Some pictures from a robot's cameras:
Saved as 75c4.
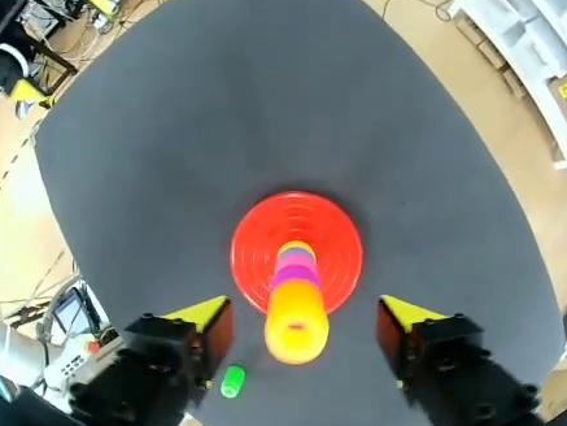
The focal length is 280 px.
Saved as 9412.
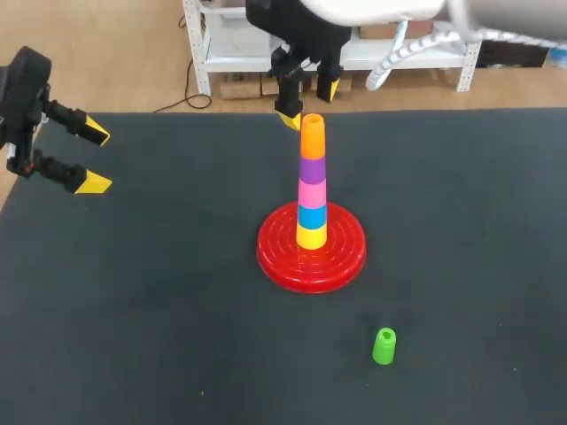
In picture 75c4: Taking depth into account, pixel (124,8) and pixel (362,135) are 184 cm apart.
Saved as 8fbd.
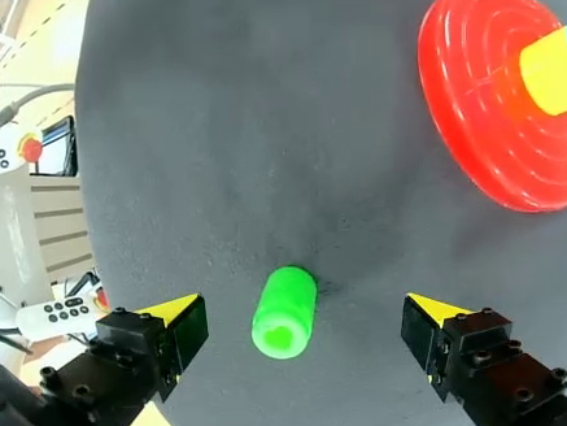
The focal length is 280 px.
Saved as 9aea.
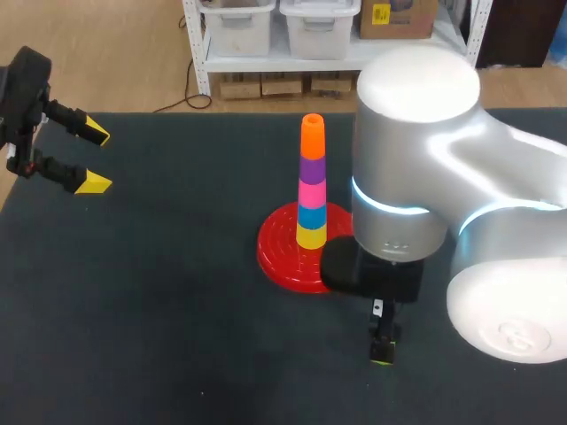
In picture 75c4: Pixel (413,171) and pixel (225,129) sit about 27 cm from each other.
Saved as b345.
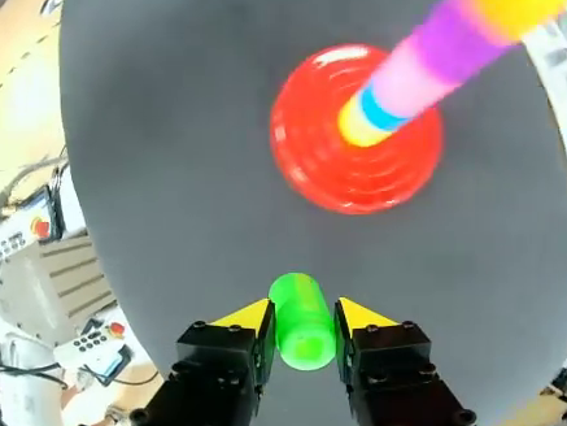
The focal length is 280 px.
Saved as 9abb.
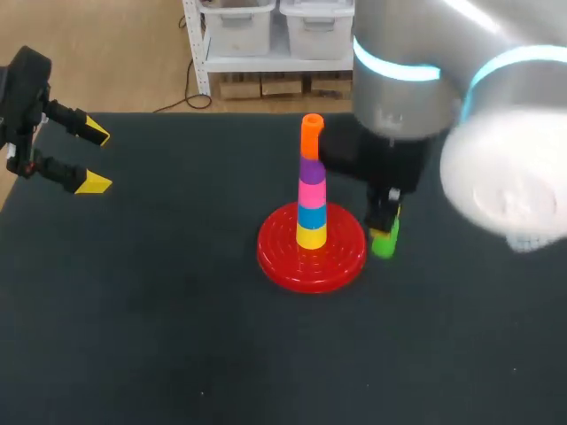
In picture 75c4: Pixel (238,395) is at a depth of 37 cm.
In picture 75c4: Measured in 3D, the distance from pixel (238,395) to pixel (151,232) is 29 cm.
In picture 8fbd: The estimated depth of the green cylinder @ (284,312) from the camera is 10 cm.
